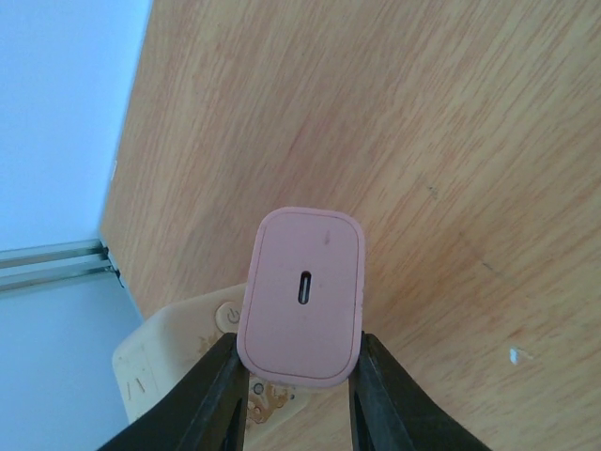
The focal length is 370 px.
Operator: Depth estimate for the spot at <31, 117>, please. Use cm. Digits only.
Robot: 24.9
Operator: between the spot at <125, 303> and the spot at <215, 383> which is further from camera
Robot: spot at <125, 303>
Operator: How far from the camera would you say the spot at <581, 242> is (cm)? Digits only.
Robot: 9.0
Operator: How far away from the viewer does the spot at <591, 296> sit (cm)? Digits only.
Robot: 8.9
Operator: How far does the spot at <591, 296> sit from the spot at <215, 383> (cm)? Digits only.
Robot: 9.1
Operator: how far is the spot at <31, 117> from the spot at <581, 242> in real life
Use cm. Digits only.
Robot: 30.8
